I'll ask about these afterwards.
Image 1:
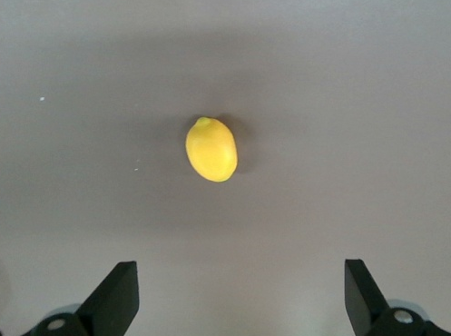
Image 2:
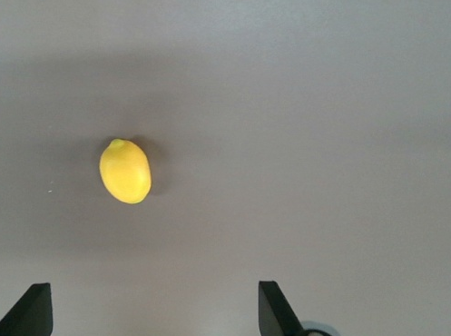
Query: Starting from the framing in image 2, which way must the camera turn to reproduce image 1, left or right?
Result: left
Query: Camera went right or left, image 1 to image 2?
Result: right
